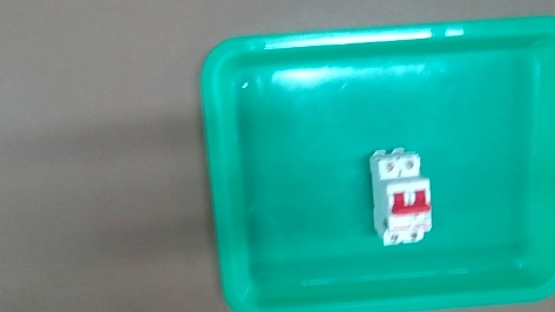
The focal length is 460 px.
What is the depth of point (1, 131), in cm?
41.9
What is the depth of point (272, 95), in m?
0.416
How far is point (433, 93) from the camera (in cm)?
41.8
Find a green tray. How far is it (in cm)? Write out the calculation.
Pixel: (482, 95)
Endpoints: (389, 27), (409, 311)
Size in the image = sqrt((409 - 389)^2 + (311 - 27)^2) = 285 px
Physical size: about 26.3 cm
Depth = focal length * physical size / size in the image = 460 * 26.3 / 285 = 42.4 cm
